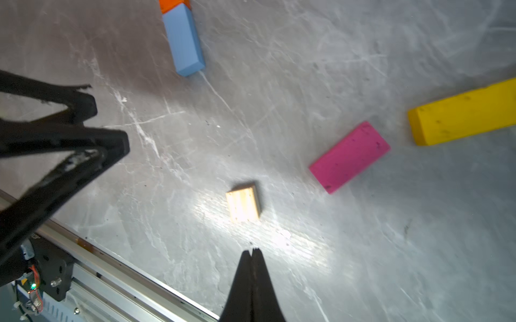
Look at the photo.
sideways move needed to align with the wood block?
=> left 0.010 meters
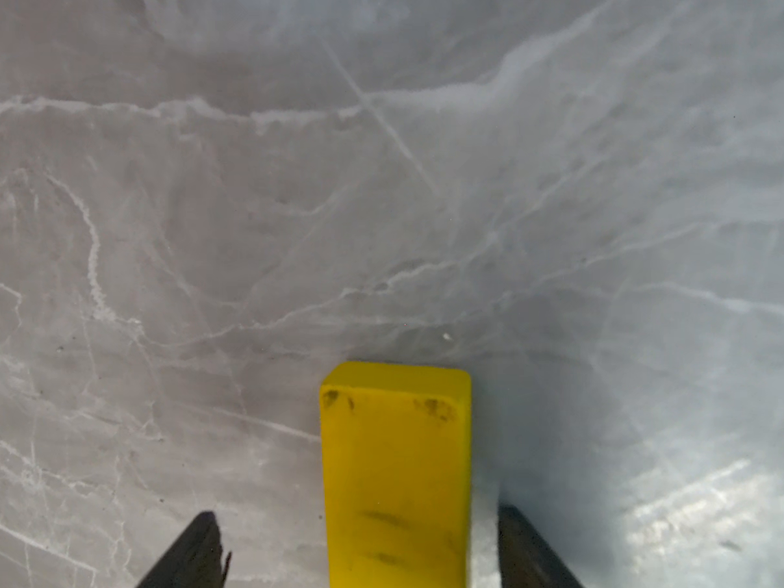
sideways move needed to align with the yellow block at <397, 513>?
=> right 0.007 meters
